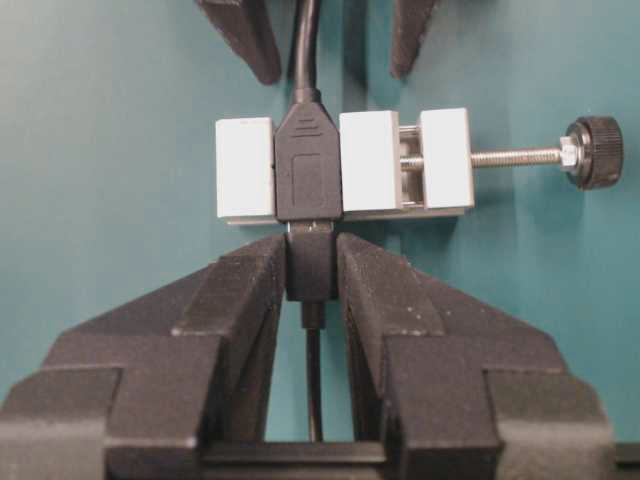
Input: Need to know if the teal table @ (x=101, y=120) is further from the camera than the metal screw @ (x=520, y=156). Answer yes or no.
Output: Yes.
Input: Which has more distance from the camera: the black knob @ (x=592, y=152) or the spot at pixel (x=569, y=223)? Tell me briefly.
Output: I'd go with the spot at pixel (x=569, y=223).
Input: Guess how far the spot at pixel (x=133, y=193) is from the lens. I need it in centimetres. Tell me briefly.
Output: 19.3 centimeters, roughly.
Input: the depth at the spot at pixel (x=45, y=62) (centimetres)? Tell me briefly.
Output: 19.7 centimeters.
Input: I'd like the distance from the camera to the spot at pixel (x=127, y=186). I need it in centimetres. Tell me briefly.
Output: 19.3 centimeters from the camera.
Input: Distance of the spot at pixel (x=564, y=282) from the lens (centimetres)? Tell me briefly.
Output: I'd say 18.1 centimeters.
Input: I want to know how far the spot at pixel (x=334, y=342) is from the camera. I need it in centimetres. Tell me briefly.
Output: 18.0 centimeters from the camera.
